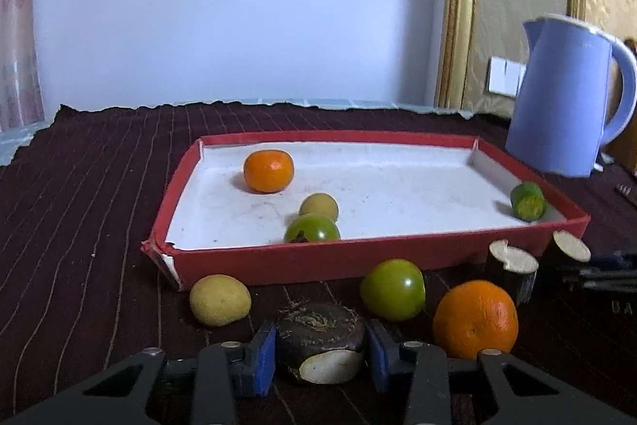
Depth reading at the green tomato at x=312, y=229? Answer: 20.6 cm
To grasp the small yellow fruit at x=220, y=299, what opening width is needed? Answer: 3.1 cm
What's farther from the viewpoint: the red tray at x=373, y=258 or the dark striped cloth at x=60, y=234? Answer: The dark striped cloth
